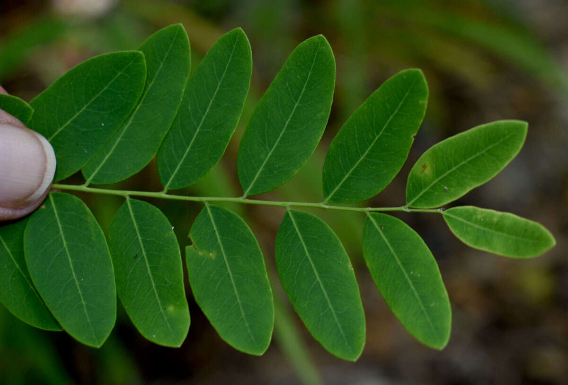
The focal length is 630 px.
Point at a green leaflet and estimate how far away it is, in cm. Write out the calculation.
Pixel: (207, 111)
Edges: (166, 190), (244, 32)
Span in pixels = √((244 - 166)² + (190 - 32)²) = 176 px
Actual span ≈ 2.9 cm
Depth = focal length · actual span / span in pixels = 630 · 2.9 / 176 = 10.4 cm
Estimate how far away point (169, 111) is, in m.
0.103
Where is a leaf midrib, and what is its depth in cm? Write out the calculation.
Pixel: (286, 124)
Edges: (246, 196), (321, 40)
Span in pixels = √((321 - 246)² + (196 - 40)²) = 173 px
Actual span ≈ 2.8 cm
Depth = focal length · actual span / span in pixels = 630 · 2.8 / 173 = 10.2 cm
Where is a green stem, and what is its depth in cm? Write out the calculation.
Pixel: (230, 198)
Edges: (54, 187), (440, 210)
Span in pixels = √((440 - 54)² + (210 - 187)²) = 387 px
Actual span ≈ 6.5 cm
Depth = focal length · actual span / span in pixels = 630 · 6.5 / 387 = 10.6 cm
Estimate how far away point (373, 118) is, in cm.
9.7
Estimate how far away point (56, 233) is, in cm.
10.2
